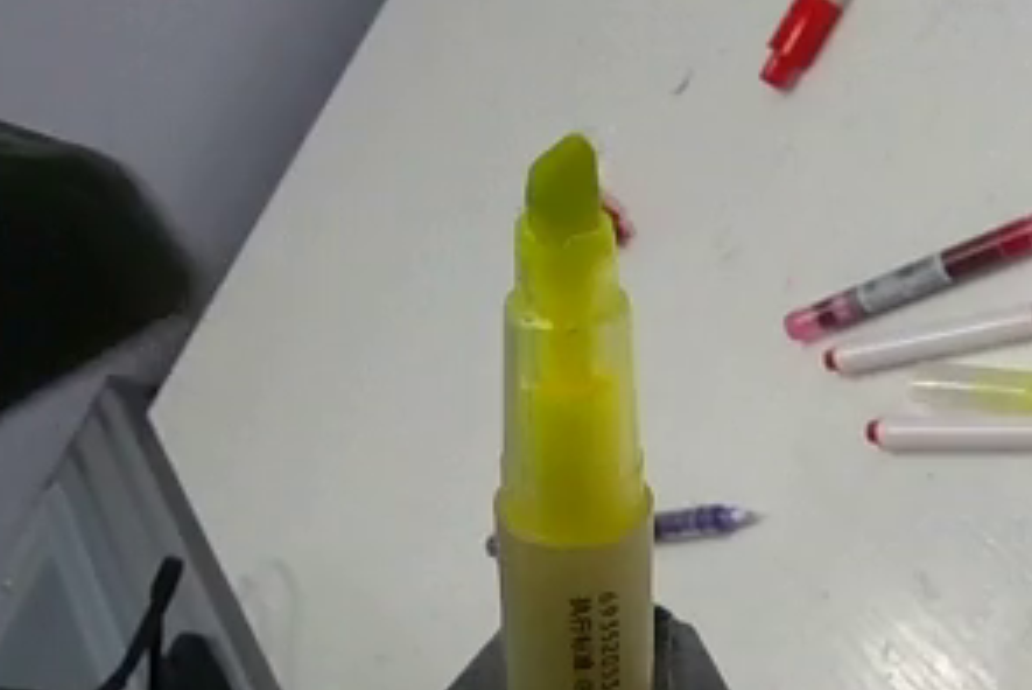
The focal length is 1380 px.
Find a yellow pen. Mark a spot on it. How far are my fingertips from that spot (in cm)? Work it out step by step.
Where the fingertips would meet: at (597, 651), depth: about 14.9 cm
Yellow pen: at (575, 495), depth: about 9.1 cm
Forward = object depth - fingertip depth = 9.1 - 14.9 = -5.8 cm
Right of the fingertips: about 0.1 cm
Down from the fingertips: about -1.7 cm
Straight-line distance = sqrt(forward^2 + right^2 + down^2) = sqrt((-5.8)^2 + 0.1^2 + (-1.7)^2) = 6.0 cm
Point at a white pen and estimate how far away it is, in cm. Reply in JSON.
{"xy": [1012, 327], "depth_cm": 39.5}
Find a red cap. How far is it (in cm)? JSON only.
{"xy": [809, 22], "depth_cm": 46.7}
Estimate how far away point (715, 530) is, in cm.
45.7
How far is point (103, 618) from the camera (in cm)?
71.8
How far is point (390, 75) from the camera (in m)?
0.656
